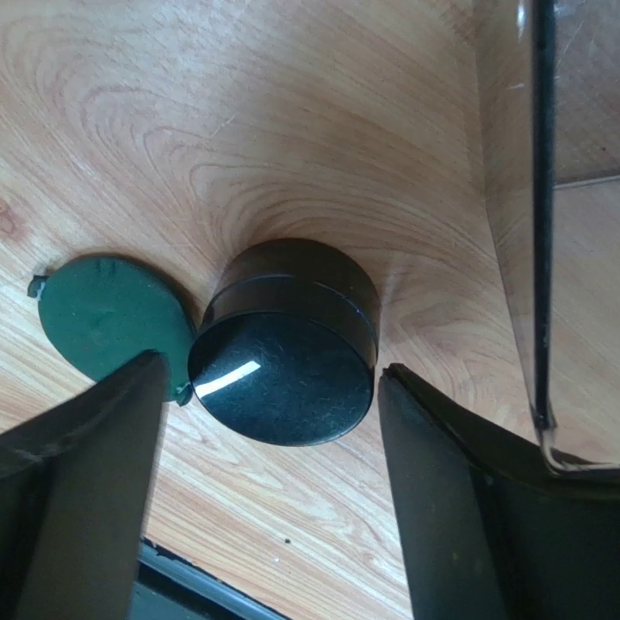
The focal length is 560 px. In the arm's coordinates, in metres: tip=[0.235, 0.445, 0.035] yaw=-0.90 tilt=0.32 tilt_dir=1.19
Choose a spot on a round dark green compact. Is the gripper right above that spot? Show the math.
Round dark green compact: pixel (114, 315)
Spot straight below the gripper: (270, 372)
Error right in the picture ~ -0.050 m
Error up in the picture ~ 0.004 m
Picture right, in the arm's axes = (cos(yaw), sin(yaw)) = (cos(-0.90), sin(-0.90)) = (0.622, -0.783)
Picture up, in the arm's axes = (-sin(yaw), cos(yaw)) = (0.783, 0.622)
Move = error right * picture right + error up * picture up = -0.050 * (0.622, -0.783) + 0.004 * (0.783, 0.622) = (-0.028, 0.042) m
Target = tip + move = (0.235, 0.445) + (-0.028, 0.042) = (0.207, 0.487) m
Distance to move = sqrt((-0.028)**2 + 0.042**2) = 0.050 m
Lined up (within 0.02 m)? 0.050 >= 0.02, so no
